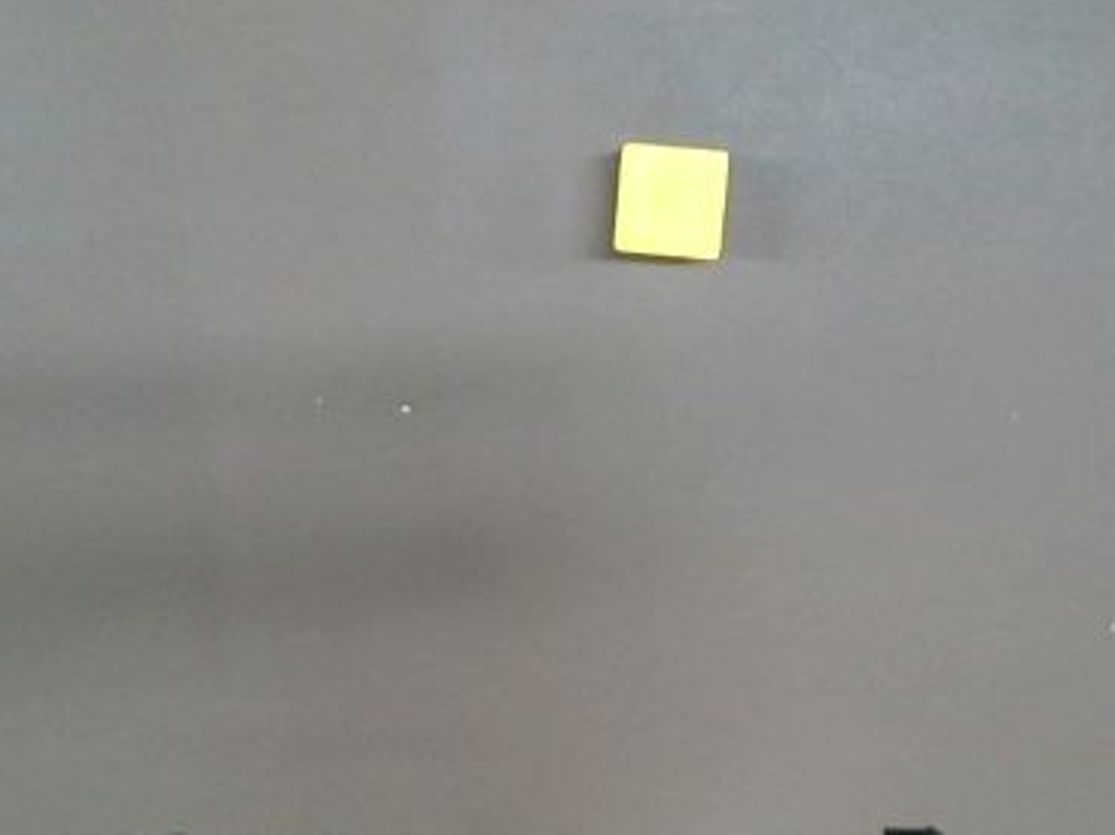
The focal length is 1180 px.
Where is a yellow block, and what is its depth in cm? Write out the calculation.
Pixel: (671, 208)
Edges: (667, 254), (675, 148)
Size in the image = sqrt((675 - 667)^2 + (254 - 148)^2) = 106 px
Actual size ≈ 5.0 cm
Depth = focal length * actual size / size in the image = 1180 * 5.0 / 106 = 55.7 cm
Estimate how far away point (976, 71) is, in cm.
57.2
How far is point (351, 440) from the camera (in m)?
0.612
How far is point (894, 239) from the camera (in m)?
0.588
